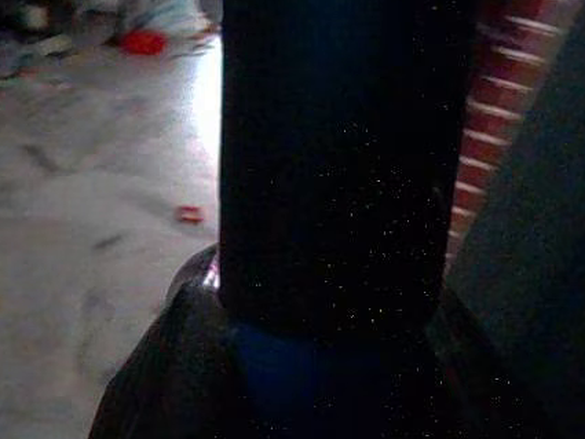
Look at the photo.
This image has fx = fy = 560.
By my estimate, pixel (285, 341) is 61 mm from the camera.
Pixel (456, 376) has a depth from the camera of 64 mm.
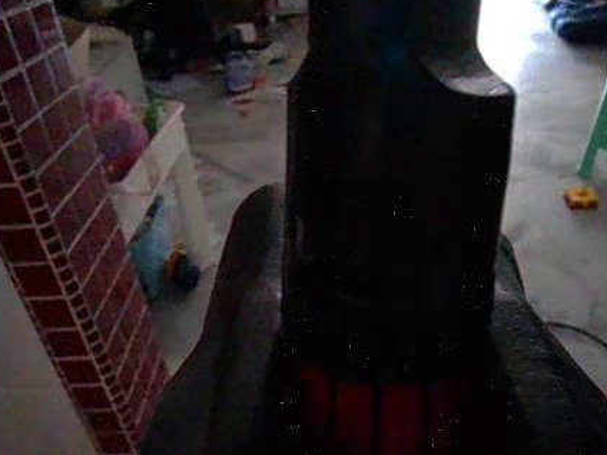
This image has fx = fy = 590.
By my estimate, pixel (66, 322) is 682 mm from the camera.
Pixel (60, 328) has a depth from the camera of 689 mm.
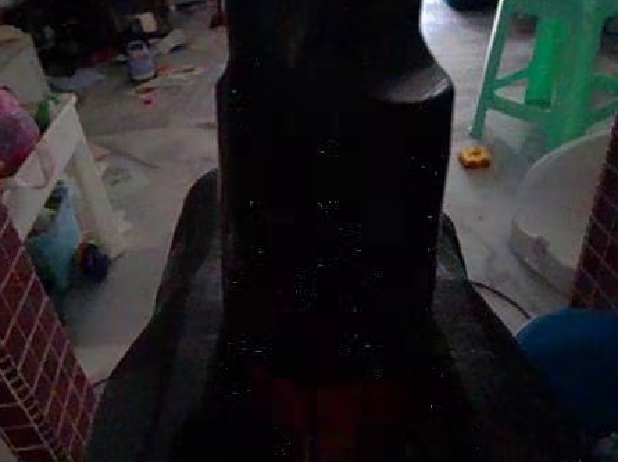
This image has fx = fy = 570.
By my estimate, pixel (440, 298) is 72 mm from the camera.
Pixel (427, 275) has a depth from the camera of 63 mm.
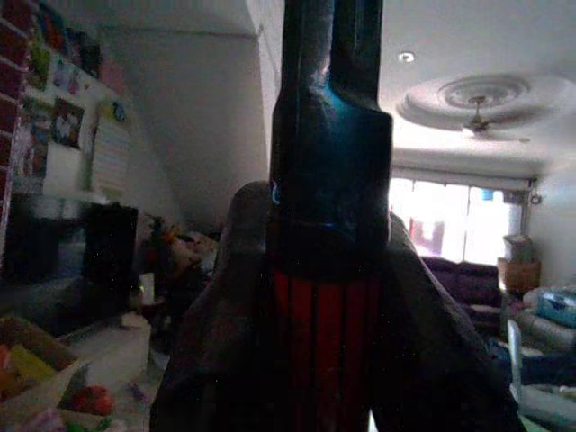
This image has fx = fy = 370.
By my estimate, pixel (286, 334) is 65 mm from the camera.
Pixel (218, 272) has a depth from the camera of 65 mm.
